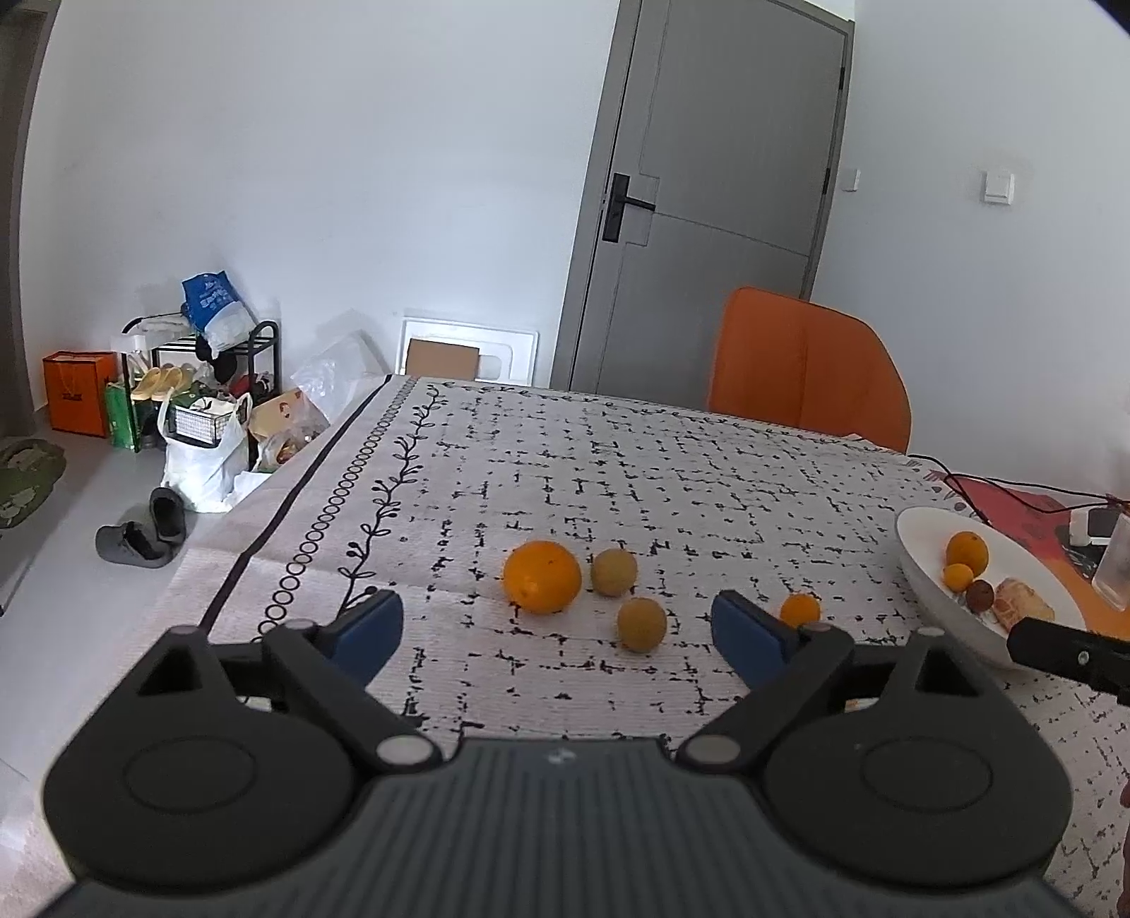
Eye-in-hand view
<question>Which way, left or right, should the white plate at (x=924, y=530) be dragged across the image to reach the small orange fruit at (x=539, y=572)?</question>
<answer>left</answer>
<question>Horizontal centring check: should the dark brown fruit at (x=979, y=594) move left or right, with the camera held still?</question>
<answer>left</answer>
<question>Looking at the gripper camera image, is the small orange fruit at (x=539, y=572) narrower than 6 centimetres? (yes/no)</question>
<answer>yes</answer>
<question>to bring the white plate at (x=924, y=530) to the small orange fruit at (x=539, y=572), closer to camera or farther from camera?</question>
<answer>closer</answer>
